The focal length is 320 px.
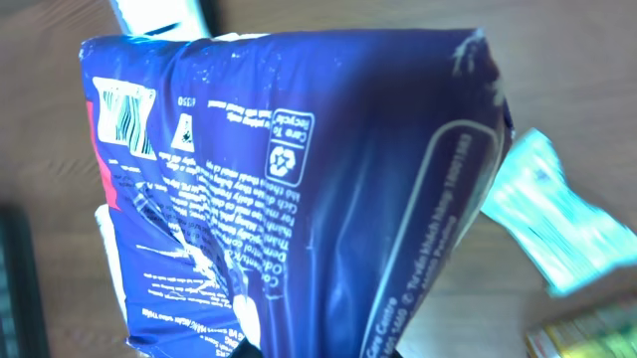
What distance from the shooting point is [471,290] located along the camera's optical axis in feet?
1.062

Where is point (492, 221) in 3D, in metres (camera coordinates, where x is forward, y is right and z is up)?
(0.314, 0.172, -0.043)

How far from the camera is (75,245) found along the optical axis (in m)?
0.520

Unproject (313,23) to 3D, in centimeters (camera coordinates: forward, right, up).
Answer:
(36.4, -0.3, 17.5)

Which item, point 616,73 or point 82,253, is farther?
point 82,253

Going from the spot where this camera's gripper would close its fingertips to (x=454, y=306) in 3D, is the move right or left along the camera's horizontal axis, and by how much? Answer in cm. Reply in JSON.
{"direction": "right", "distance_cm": 14.3}

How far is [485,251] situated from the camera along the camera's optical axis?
317mm

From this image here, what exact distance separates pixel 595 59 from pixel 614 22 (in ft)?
0.102

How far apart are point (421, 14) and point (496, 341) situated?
0.337 meters

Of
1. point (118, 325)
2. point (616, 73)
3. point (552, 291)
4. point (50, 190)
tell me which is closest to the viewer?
point (616, 73)

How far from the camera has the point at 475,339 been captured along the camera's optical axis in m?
0.325

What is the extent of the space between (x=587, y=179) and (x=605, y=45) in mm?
116

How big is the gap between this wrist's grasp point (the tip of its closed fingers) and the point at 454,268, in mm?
279

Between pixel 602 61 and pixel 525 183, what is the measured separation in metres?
0.125

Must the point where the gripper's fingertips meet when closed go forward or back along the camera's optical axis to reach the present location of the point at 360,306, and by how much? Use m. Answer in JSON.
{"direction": "back", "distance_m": 0.028}

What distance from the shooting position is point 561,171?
29.1cm

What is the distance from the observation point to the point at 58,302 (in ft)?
1.781

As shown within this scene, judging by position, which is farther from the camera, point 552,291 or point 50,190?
point 50,190

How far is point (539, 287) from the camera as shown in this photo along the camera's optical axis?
0.303 m

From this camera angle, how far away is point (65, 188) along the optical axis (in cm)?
52.1

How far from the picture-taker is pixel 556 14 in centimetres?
28.7

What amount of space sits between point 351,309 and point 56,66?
64.7cm

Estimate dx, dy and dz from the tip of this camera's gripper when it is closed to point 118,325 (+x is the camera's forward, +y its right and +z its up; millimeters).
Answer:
(402, -305, -195)

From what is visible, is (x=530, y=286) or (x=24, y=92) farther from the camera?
(x=24, y=92)

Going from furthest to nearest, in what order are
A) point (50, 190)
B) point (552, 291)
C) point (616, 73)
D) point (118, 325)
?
1. point (50, 190)
2. point (118, 325)
3. point (552, 291)
4. point (616, 73)

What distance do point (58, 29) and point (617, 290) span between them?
0.785 meters

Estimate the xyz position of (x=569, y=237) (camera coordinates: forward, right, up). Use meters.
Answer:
(0.274, 0.218, -0.051)
